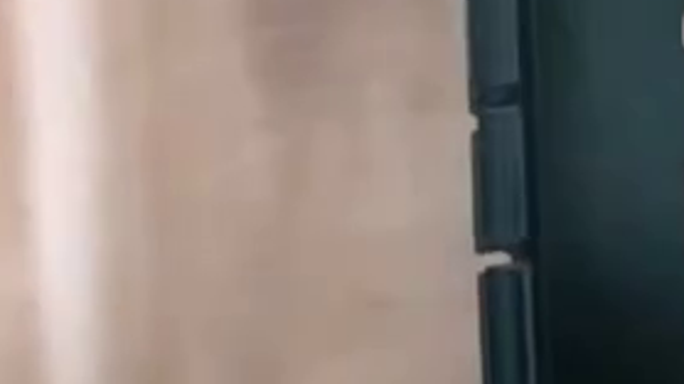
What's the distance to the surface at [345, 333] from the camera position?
Roughly 12.1 cm.

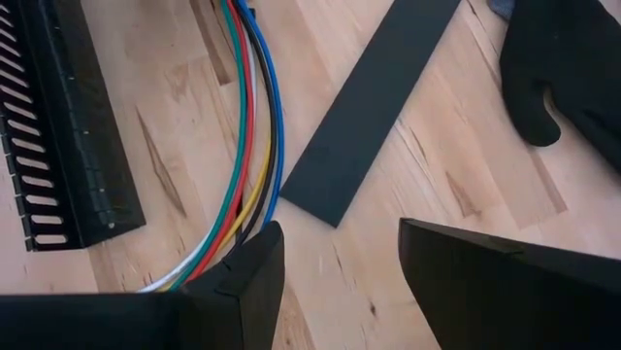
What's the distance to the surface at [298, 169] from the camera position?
Roughly 23.9 cm.

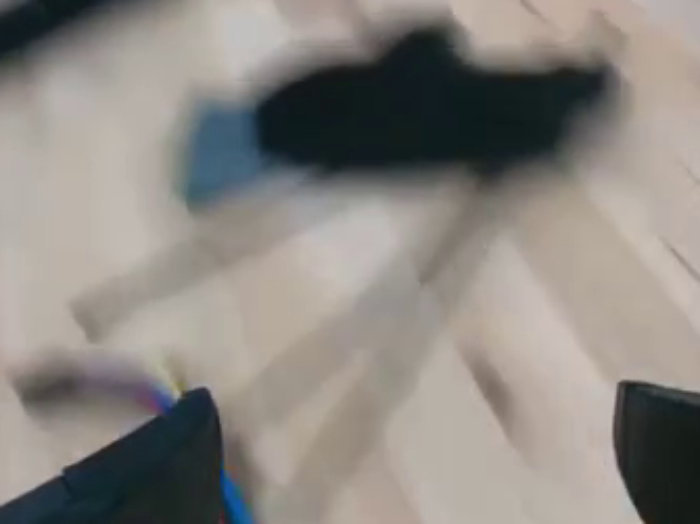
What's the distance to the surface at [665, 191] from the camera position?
Roughly 30.5 cm.

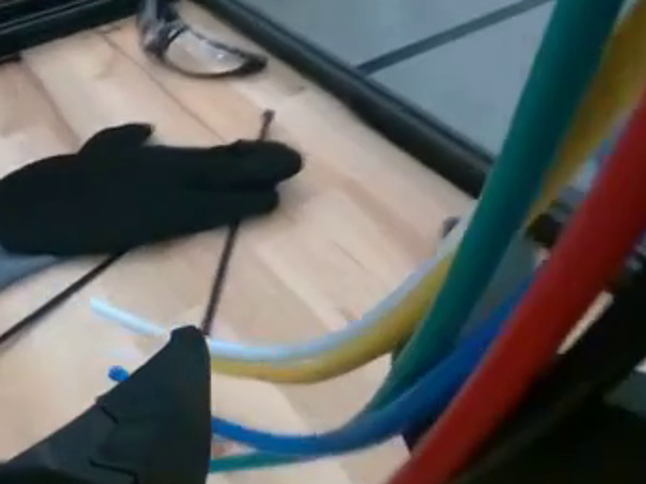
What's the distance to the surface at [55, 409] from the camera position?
Roughly 27.6 cm.

